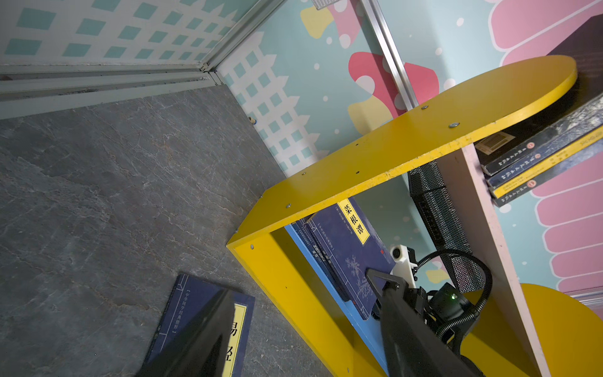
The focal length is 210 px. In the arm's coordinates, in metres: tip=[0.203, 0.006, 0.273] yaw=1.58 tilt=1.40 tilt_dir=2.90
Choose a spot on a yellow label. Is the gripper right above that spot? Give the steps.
Yellow label: at (355, 224)
Where the gripper would land: (66, 366)
Offset right in the image ≈ 0.250 m
Offset up in the image ≈ 0.209 m
Image right, in the arm's axes = (cos(yaw), sin(yaw)) = (cos(1.58), sin(1.58)) = (-0.009, 1.000)
Image up, in the arm's axes = (-sin(yaw), cos(yaw)) = (-1.000, -0.009)
Move = offset right · image right + offset up · image up = 0.250 · (-0.009, 1.000) + 0.209 · (-1.000, -0.009) = (-0.211, 0.248) m
Target = tip + move = (0.203, 0.006) + (-0.211, 0.248) = (-0.008, 0.254) m
Length of the move = √((-0.211)² + 0.248²) = 0.326 m
Lined up (within 0.02 m)? 0.326 ≥ 0.02, so no
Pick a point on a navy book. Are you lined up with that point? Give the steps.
Navy book: at (298, 225)
Where the gripper would land: (66, 366)
Offset right in the image ≈ 0.146 m
Offset up in the image ≈ 0.169 m
Image right, in the arm's axes = (cos(yaw), sin(yaw)) = (cos(1.58), sin(1.58)) = (-0.009, 1.000)
Image up, in the arm's axes = (-sin(yaw), cos(yaw)) = (-1.000, -0.009)
Move = offset right · image right + offset up · image up = 0.146 · (-0.009, 1.000) + 0.169 · (-1.000, -0.009) = (-0.170, 0.144) m
Target = tip + move = (0.203, 0.006) + (-0.170, 0.144) = (0.033, 0.150) m
Length of the move = √((-0.170)² + 0.144²) = 0.223 m
Lined up (within 0.02 m)? 0.223 ≥ 0.02, so no
